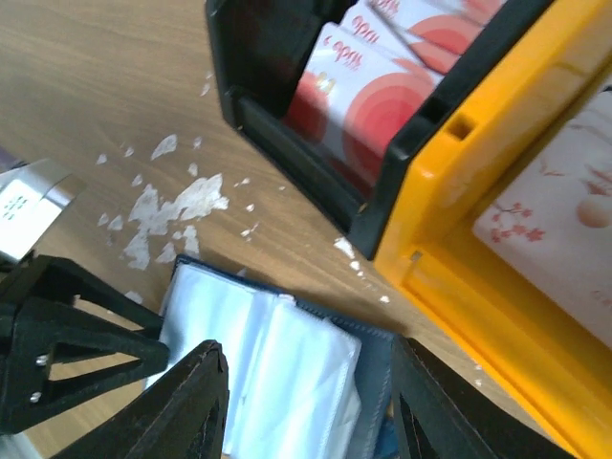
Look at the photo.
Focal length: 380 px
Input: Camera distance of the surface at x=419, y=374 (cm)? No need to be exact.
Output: About 8 cm
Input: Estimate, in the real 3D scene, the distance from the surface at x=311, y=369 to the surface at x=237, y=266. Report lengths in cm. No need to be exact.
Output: About 8 cm
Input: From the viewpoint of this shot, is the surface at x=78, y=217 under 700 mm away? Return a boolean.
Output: True
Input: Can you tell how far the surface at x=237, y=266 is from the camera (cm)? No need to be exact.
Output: About 23 cm
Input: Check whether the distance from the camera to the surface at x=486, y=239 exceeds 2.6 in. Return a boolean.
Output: True
